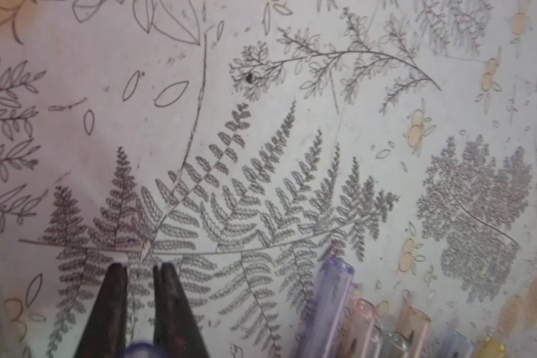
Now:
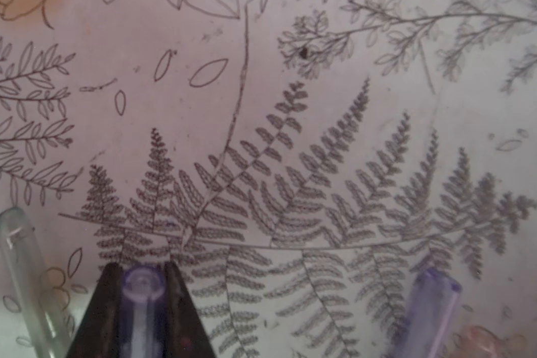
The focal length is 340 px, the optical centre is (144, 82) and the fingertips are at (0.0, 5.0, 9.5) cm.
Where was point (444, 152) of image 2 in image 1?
[343, 161]
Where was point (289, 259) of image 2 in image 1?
[231, 261]
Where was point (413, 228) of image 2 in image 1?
[321, 224]
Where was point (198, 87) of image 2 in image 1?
[161, 107]
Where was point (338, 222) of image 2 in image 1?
[269, 224]
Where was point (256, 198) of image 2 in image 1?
[207, 208]
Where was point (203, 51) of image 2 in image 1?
[168, 74]
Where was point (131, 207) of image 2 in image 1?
[94, 226]
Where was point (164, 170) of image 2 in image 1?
[127, 188]
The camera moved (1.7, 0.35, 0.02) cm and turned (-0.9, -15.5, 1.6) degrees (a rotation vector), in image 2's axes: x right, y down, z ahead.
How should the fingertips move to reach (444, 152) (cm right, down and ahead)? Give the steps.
Match in image 1: (343, 161)
Lens distortion: small
Without the rotation = (343, 161) rotated by (0.9, 15.5, -1.6) degrees = (496, 165)
Shift in x = 496 - 444 = 52 px
Pixels from centre = 496 - 144 = 352 px
Depth = (focal length * move right - pixels from centre * move ahead) / shift = (340 * 1.7 - 352 * 0.02) / 52 = (578 - 7.04) / 52 = 570.96 / 52 = 11.0 cm
Right of the camera ~ 9.7 cm
Down from the camera ~ 2.1 cm
From the fingertips = (right, down, depth) - fingertips = (9.7, 2.1, 11.0) - (0.0, 5.0, 9.5) = (9.7, -2.9, 1.5) cm
Between the fingers? no
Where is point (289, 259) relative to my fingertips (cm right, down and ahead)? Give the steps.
Match in image 1: (231, 261)
Lens distortion: small
Without the rotation = (231, 261) rotated by (0.9, 15.5, -1.6) degrees = (344, 271)
Shift in x = 344 - 289 = 55 px
Pixels from centre = 344 - 144 = 200 px
Depth = (focal length * move right - pixels from centre * move ahead) / shift = (340 * 1.7 - 200 * 0.02) / 55 = (578 - 4) / 55 = 574 / 55 = 10.4 cm
Right of the camera ~ 4.5 cm
Down from the camera ~ 5.0 cm
From the fingertips = (right, down, depth) - fingertips = (4.5, 5.0, 10.4) - (0.0, 5.0, 9.5) = (4.5, 0.0, 0.9) cm
Between the fingers? maybe
